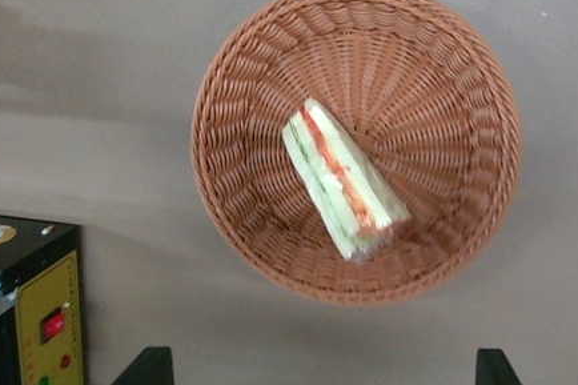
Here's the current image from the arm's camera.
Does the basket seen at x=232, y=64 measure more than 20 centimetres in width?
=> yes
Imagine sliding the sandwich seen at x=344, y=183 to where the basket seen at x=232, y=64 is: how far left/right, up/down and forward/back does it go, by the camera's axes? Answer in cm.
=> left: 9.8 centimetres, up: 10.3 centimetres, forward: 2.4 centimetres
